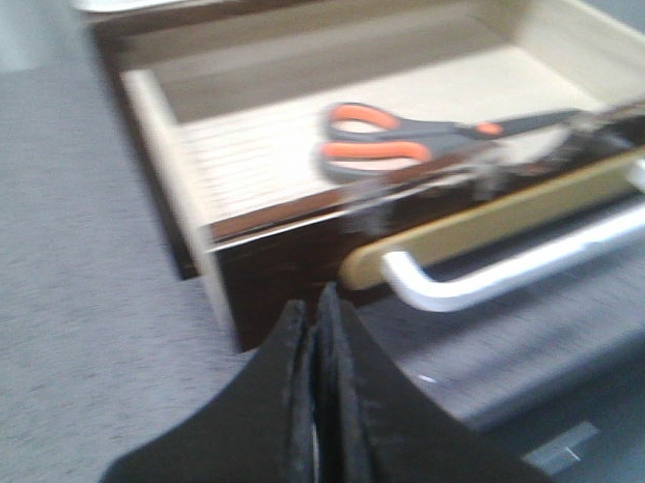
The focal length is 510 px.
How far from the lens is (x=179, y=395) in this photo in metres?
0.345

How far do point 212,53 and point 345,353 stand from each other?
1.081 ft

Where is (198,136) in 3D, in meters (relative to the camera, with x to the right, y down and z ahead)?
(-0.082, -0.070, 0.335)

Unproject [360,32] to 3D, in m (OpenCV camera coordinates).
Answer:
(0.031, -0.171, 0.411)

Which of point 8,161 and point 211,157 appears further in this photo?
point 8,161

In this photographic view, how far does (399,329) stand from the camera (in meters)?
0.378

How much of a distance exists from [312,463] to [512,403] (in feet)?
1.022

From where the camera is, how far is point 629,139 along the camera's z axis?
0.248 m

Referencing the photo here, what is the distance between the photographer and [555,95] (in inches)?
14.57

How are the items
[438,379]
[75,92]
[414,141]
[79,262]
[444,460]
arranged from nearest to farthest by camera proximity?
[444,460] < [414,141] < [438,379] < [79,262] < [75,92]

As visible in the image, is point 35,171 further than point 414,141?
Yes

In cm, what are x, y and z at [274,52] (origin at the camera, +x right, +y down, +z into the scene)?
(-3.7, -14.7, 39.1)

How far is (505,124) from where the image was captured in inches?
13.33

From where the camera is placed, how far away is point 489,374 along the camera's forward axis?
355mm

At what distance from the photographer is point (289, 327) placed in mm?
108

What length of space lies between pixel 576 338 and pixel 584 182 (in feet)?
0.547

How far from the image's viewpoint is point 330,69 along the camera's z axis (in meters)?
0.388

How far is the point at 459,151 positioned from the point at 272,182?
12.5 cm

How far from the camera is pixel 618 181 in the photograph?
0.265m

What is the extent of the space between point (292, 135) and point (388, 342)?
16.3 centimetres

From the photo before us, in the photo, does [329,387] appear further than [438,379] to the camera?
No

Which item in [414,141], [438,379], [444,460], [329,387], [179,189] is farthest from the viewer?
[438,379]
